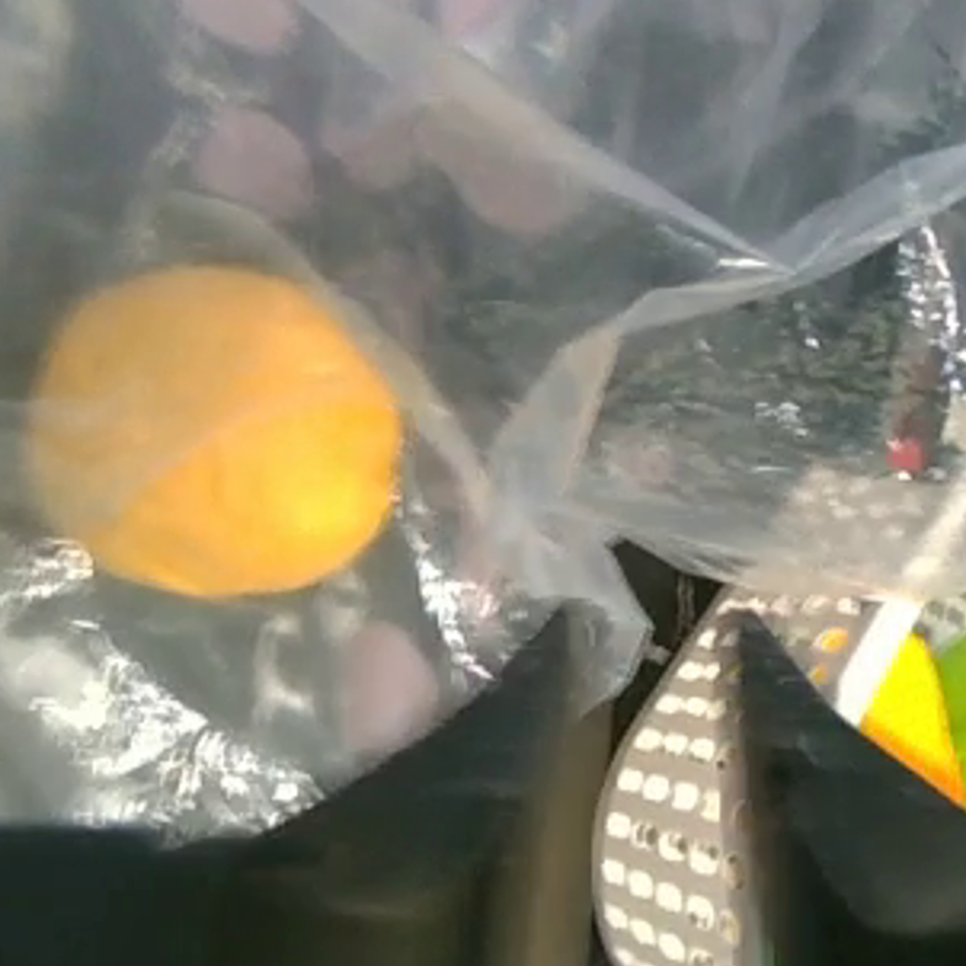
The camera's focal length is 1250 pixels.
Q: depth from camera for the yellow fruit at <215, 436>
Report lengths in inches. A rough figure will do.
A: 9in or so.
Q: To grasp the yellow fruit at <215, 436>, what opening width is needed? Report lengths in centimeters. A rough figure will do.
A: It's about 7cm across.
